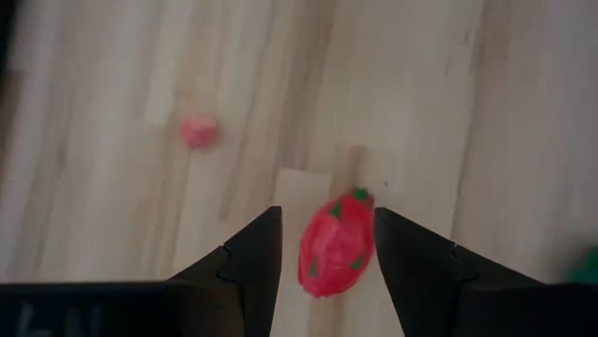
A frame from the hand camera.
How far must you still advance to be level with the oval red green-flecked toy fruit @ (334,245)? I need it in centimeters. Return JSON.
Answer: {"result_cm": 6.0}
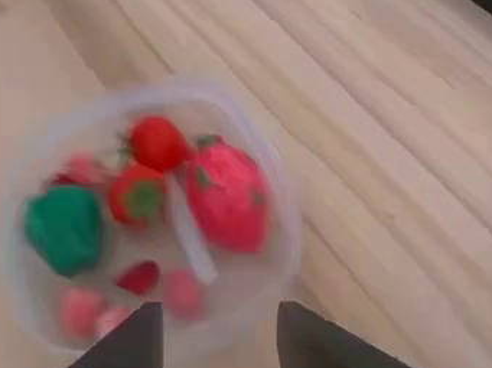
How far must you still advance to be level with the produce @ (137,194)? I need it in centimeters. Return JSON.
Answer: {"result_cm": 17.9}
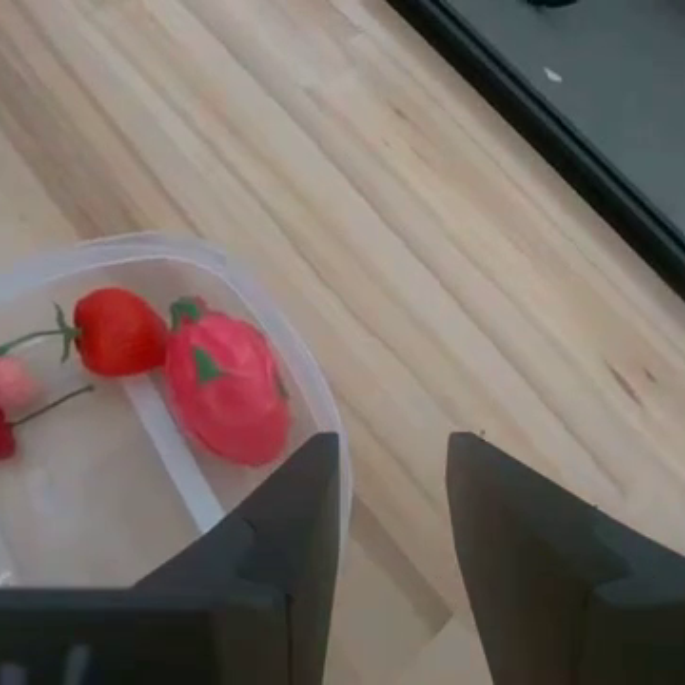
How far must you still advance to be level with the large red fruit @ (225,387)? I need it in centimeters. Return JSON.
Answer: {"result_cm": 12.7}
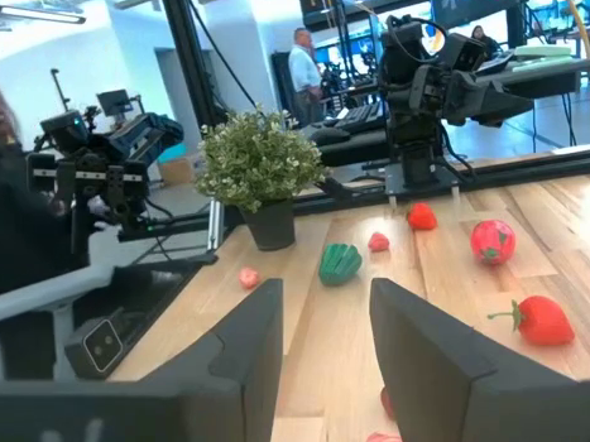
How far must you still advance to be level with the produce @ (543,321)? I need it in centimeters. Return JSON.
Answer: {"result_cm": 18.4}
